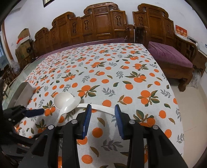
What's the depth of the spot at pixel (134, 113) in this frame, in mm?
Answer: Approx. 155 mm.
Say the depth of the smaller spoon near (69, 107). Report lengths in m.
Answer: Approx. 0.169 m.
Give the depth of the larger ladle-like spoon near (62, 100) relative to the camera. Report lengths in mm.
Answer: Approx. 185 mm.
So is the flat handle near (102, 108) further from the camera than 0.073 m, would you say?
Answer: Yes.
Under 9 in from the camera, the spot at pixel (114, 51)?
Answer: No.
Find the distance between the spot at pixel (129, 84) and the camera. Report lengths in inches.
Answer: Approx. 8.3 in.
